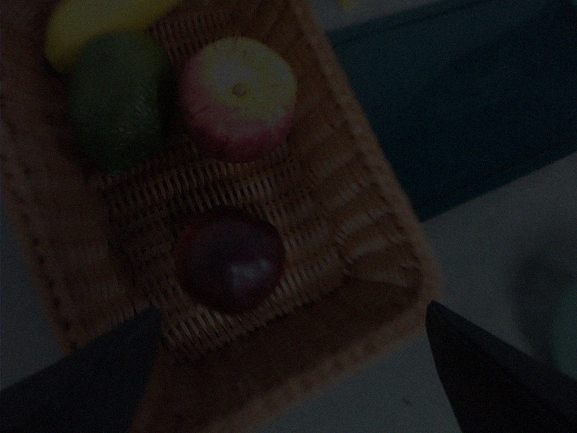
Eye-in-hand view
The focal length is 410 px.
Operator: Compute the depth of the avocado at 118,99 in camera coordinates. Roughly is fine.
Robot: Approx. 22 cm.
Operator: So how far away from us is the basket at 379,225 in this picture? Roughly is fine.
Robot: Approx. 25 cm.
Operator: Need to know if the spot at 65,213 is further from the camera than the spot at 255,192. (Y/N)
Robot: N.
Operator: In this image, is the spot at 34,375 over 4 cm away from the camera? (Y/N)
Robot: Y.
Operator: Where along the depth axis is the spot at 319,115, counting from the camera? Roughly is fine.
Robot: Approx. 26 cm.
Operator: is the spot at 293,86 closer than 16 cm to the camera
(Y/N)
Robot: N.
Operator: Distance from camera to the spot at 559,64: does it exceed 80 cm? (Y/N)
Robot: N.
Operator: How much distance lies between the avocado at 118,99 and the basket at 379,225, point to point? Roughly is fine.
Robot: Approx. 17 cm.
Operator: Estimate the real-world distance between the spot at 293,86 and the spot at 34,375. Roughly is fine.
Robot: Approx. 19 cm.
